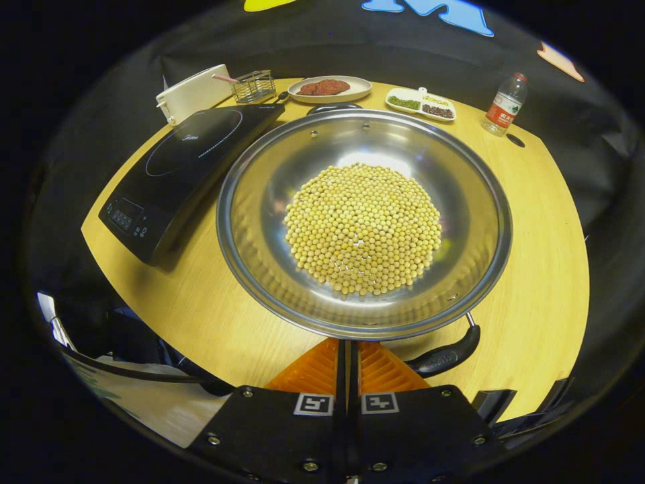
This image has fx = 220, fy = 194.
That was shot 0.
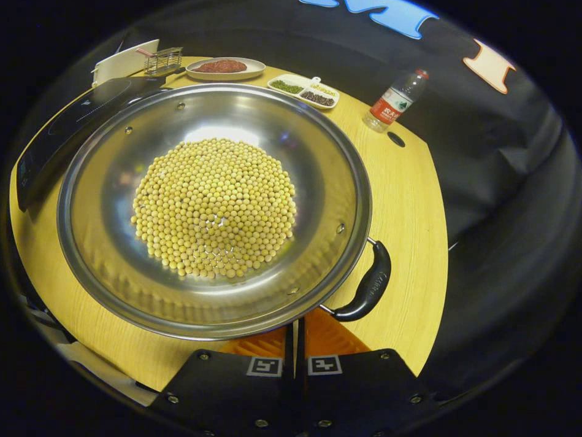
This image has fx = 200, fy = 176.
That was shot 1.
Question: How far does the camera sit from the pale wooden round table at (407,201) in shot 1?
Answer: roughly 29.9 cm

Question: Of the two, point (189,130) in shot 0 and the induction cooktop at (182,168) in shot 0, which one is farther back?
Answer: point (189,130) in shot 0

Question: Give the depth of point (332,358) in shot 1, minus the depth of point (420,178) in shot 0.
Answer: -14.5 cm

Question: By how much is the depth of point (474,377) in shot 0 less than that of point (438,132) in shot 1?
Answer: 28.5 cm

